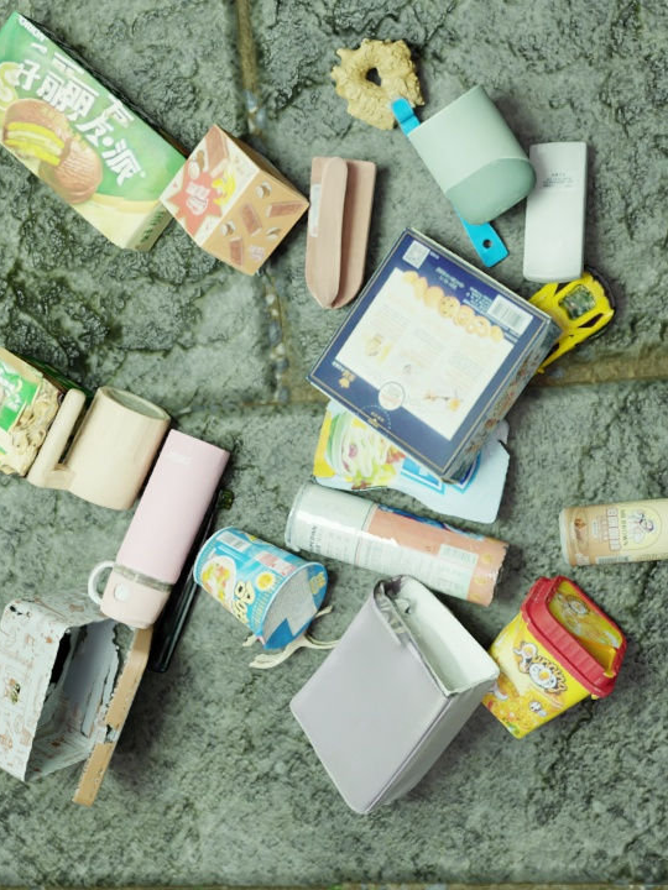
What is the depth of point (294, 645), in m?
1.17
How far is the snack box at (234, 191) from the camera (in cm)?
110.2
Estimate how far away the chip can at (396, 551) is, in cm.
113.1
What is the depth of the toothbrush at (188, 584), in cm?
120.4
